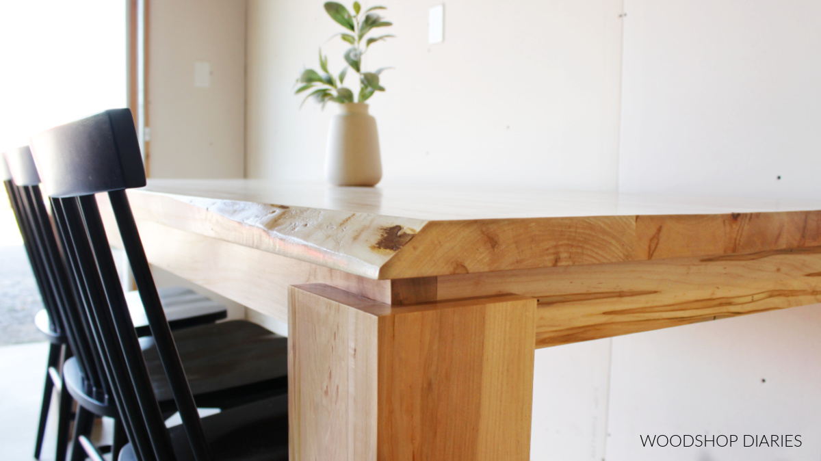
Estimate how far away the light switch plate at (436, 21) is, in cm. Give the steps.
Endpoints: (436, 4), (436, 44)
Physical size: about 11.6 cm
Apparent size = 44 - 4 = 40 px
Focal length: about 580 px
Distance = focal length * physical size / apparent size = 580 * 11.6 / 40 = 168.2 cm
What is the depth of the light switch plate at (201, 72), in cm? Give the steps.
Endpoints: (202, 61), (202, 87)
Physical size: about 12.6 cm
Apparent size = 87 - 61 = 26 px
Distance = focal length * physical size / apparent size = 580 * 12.6 / 26 = 281.1 cm
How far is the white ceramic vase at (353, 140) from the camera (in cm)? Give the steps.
Endpoints: (353, 103), (353, 186)
Physical size: about 19.8 cm
Apparent size = 186 - 103 = 83 px
Distance = focal length * physical size / apparent size = 580 * 19.8 / 83 = 138.4 cm
